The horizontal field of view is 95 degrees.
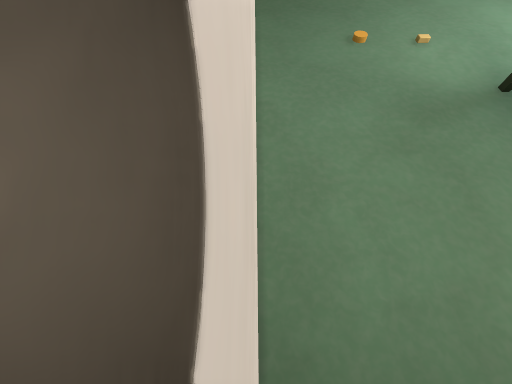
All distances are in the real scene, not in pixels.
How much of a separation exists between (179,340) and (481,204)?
1.617 metres

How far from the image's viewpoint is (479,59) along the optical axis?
1953mm

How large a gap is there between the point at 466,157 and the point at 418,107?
47.3 cm

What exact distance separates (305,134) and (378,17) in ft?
6.091

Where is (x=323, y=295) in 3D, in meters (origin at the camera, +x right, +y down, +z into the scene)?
(0.297, 0.455, 1.026)

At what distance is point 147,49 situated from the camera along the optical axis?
0.737ft

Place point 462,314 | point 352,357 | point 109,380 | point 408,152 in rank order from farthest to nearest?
point 408,152
point 462,314
point 352,357
point 109,380

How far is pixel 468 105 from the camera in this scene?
165.8cm

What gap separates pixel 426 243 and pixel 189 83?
1289 millimetres

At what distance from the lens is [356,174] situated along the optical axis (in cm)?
136.0

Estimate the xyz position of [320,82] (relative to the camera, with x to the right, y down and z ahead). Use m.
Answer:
(0.502, -0.852, 1.816)

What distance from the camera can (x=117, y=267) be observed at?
173 mm

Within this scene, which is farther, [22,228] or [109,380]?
[109,380]

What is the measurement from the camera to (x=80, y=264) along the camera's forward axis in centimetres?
13.7

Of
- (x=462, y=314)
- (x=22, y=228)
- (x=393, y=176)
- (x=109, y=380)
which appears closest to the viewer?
(x=22, y=228)

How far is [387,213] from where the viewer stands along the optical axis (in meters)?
1.228

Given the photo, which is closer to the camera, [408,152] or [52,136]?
[52,136]

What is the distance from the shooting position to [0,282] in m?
0.094

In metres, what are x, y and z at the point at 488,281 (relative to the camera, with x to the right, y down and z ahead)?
(1.044, 0.402, 1.048)

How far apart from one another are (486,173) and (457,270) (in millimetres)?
681

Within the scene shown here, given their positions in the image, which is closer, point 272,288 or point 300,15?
point 272,288

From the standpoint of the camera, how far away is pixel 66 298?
127 mm

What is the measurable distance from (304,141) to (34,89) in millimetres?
1476
